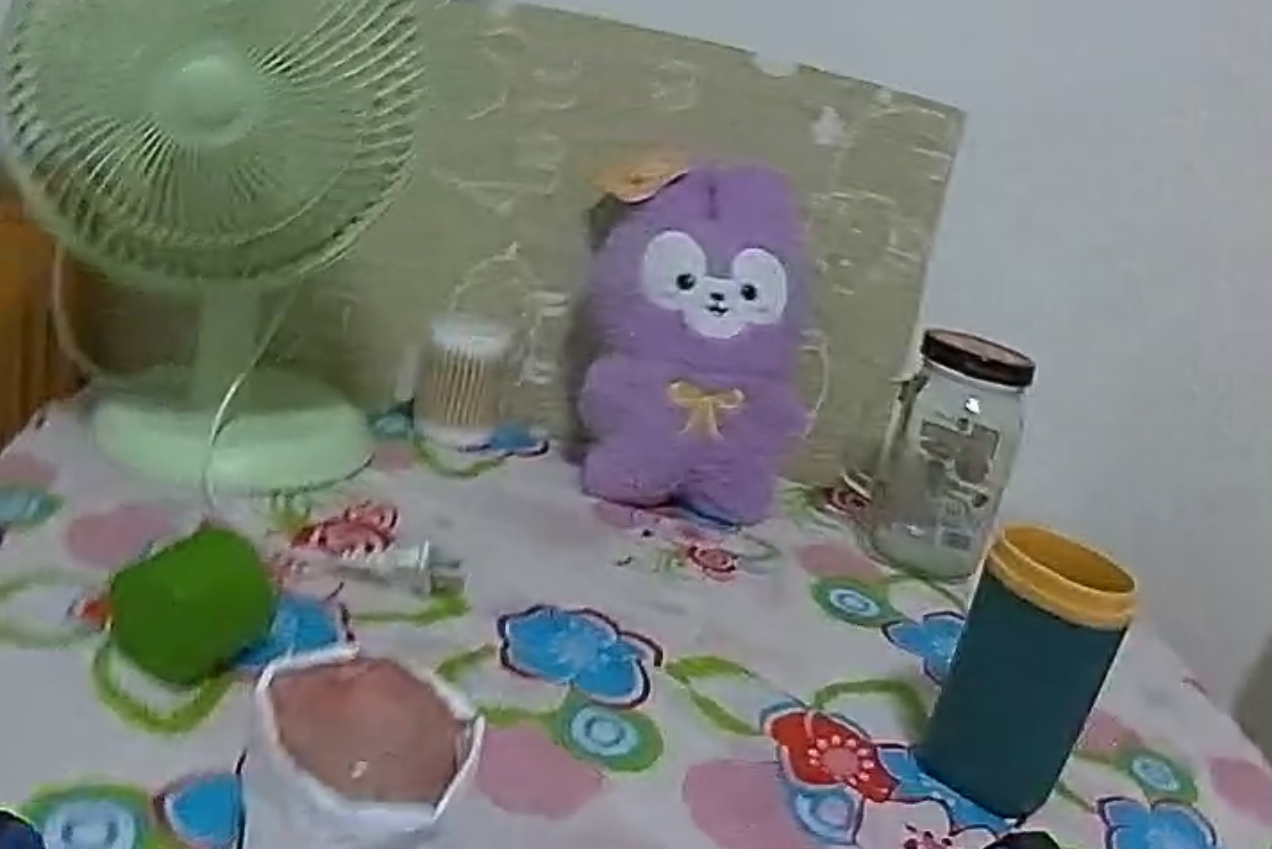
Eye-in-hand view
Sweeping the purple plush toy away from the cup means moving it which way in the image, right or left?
left
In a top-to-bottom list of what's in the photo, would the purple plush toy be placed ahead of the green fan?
no
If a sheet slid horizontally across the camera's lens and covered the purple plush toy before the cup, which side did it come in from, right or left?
left
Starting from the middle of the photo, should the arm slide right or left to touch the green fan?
left
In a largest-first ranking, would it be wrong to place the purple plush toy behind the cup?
yes
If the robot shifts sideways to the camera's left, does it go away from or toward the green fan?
toward
